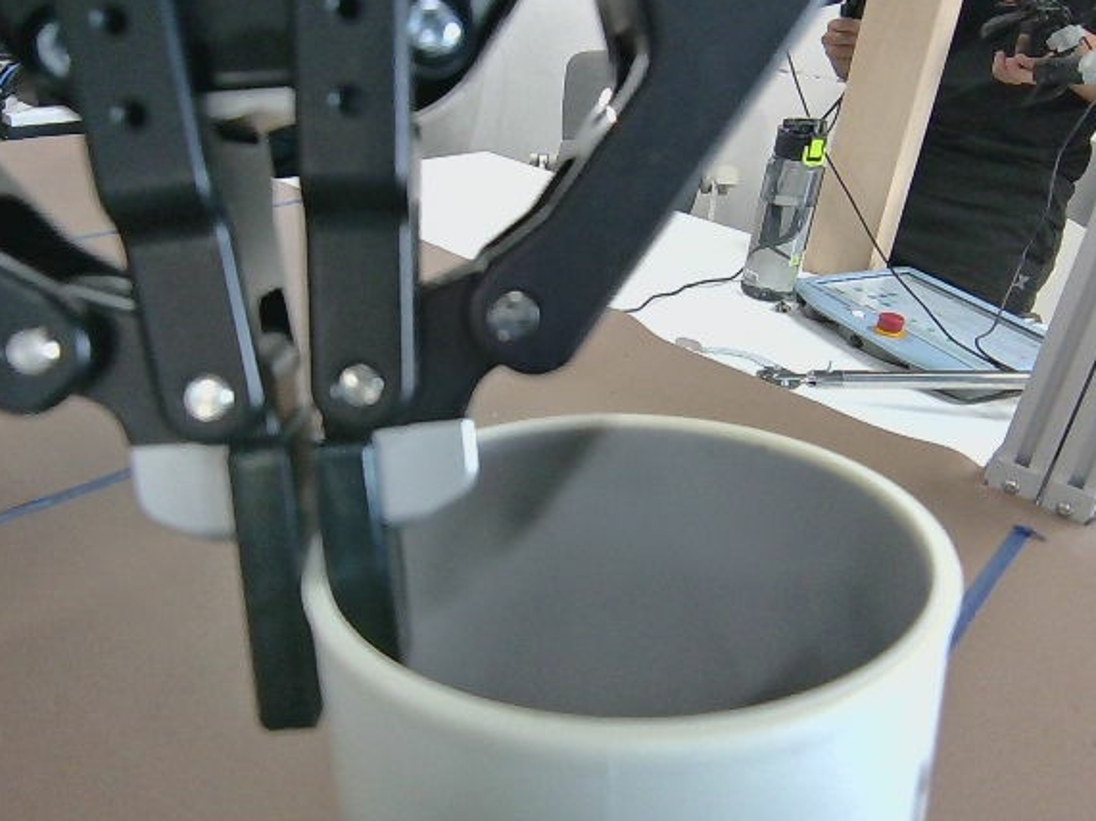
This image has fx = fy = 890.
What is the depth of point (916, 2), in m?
1.122
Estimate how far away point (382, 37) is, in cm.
9.5
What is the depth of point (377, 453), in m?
0.111
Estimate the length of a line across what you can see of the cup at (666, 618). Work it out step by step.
Physical size: about 7.4 cm
Endpoints: (311, 618), (954, 618)
Size in pixels = 954 - 311 = 643 px
